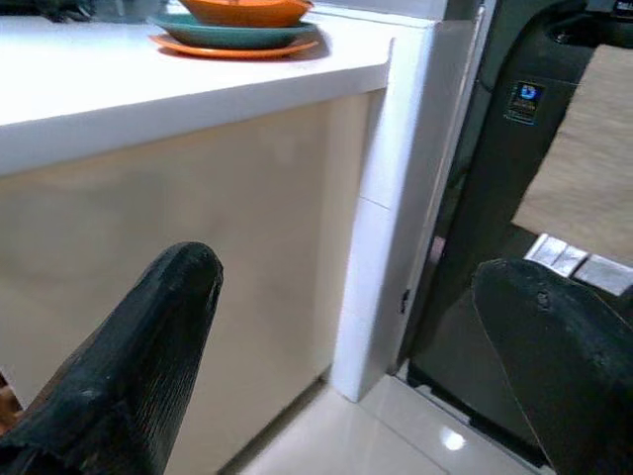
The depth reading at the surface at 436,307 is 33.3 inches.
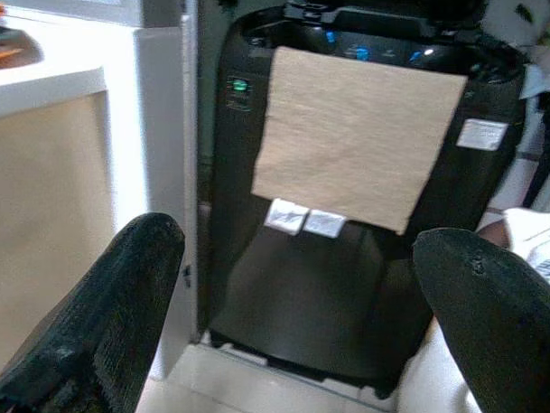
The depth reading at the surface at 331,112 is 23.0 inches.
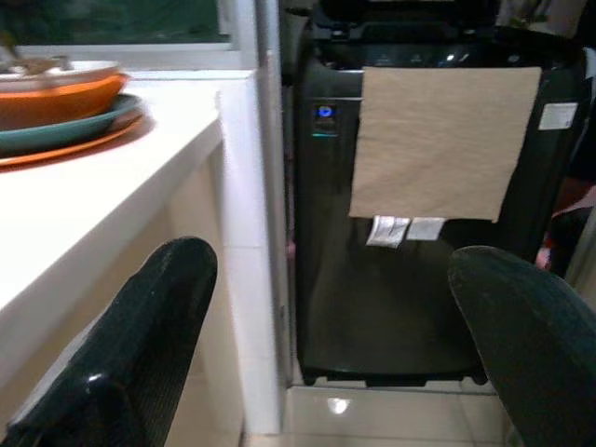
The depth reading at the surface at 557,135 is 26.0 inches.
